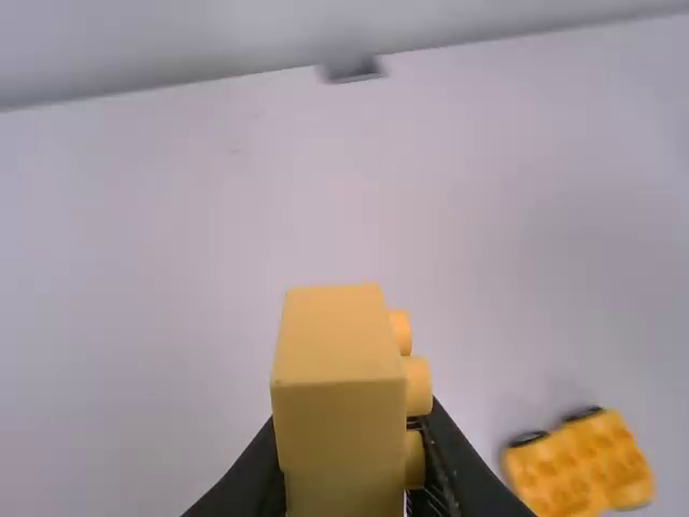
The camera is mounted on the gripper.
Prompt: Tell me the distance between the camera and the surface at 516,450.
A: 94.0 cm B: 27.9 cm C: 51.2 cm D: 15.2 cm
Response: B: 27.9 cm

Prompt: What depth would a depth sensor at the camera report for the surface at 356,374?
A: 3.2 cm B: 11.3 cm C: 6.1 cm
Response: C: 6.1 cm

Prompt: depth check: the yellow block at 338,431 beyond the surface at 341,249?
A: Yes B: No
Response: B: No

